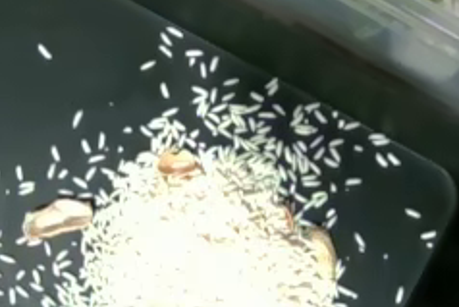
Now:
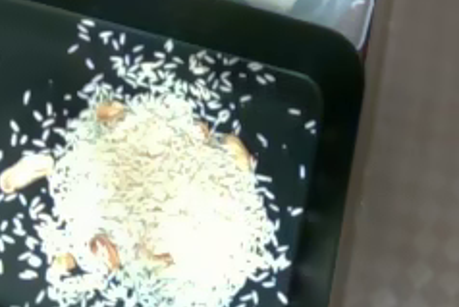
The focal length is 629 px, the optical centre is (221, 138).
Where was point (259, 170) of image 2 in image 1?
[344, 281]
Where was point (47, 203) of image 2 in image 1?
[75, 261]
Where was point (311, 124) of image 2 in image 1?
[430, 235]
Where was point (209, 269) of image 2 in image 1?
out of view
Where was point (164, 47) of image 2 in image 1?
[266, 88]
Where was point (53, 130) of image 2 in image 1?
[100, 169]
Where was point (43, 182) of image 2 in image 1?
[76, 234]
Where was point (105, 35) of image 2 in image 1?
[192, 55]
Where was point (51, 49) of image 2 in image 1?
[120, 60]
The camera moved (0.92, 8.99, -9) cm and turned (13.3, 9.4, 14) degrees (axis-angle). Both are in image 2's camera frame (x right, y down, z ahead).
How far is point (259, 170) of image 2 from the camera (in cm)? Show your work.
Same point in image 1: (344, 281)
Lens distortion: small
Without the rotation = (344, 281) rotated by (-13.3, -9.4, -14) degrees = (296, 415)
Disparity in y = 415 − 170 = 245 px
Pixels from centre = 415 − 138 = 277 px
Depth = (focal length × move down − pixels from centre × move ahead) ÷ disparity = (629 × 8.99 − 277 × (-9)) ÷ 245 = (5654.71 − (-2493)) ÷ 245 = 8147.71 ÷ 245 = 33.3 cm
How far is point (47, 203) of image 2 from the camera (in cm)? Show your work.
Same point in image 1: (75, 261)
Lens distortion: small
Without the rotation = (75, 261) rotated by (-13.3, -9.4, -14) degrees = (3, 484)
Disparity in y = 484 − 203 = 281 px
Pixels from centre = 484 − 138 = 346 px
Depth = (focal length × move down − pixels from centre × move ahead) ÷ disparity = (629 × 8.99 − 346 × (-9)) ÷ 281 = (5654.71 − (-3114)) ÷ 281 = 8768.71 ÷ 281 = 31.2 cm
